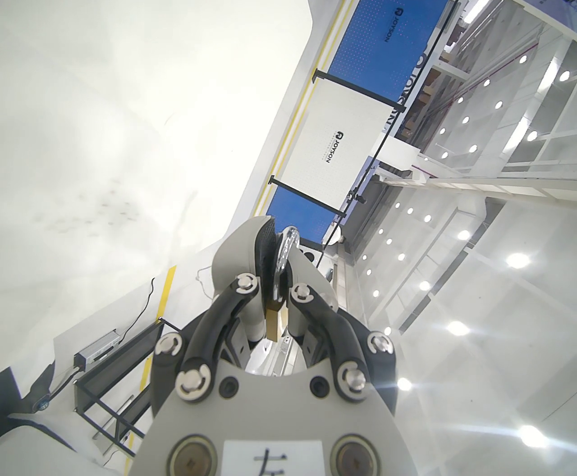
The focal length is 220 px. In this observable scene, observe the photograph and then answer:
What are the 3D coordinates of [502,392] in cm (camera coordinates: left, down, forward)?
(-624.2, 435.7, 535.9)

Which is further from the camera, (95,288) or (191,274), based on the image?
(191,274)

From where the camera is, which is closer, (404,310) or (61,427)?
(61,427)

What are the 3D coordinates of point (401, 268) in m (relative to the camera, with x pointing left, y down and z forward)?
(-5.429, 1.378, 9.515)

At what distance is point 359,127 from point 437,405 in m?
9.030

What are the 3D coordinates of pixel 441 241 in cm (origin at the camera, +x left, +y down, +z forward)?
(-676.4, 15.9, 879.8)

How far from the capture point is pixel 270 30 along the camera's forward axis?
340 mm

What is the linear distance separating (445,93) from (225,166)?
1370.3cm

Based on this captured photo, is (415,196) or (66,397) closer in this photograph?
(66,397)

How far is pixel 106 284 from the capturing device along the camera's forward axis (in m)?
0.312

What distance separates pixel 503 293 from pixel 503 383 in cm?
265.7

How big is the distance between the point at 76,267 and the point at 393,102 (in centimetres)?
316.6

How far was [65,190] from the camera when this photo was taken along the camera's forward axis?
7.60 inches

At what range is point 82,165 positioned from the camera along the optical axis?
19.6 centimetres

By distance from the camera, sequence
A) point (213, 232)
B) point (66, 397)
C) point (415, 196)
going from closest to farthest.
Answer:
point (213, 232) < point (66, 397) < point (415, 196)

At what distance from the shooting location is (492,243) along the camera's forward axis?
7.205 metres

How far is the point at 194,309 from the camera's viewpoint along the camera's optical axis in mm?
2976

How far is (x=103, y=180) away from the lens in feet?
0.736

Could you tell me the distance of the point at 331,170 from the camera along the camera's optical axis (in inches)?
115.21

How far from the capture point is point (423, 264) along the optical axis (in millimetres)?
9116

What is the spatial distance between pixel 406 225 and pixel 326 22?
983.0 centimetres

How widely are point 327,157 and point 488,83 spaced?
1014.8 cm

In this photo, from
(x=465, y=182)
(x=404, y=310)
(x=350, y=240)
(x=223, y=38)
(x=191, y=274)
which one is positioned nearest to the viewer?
(x=223, y=38)
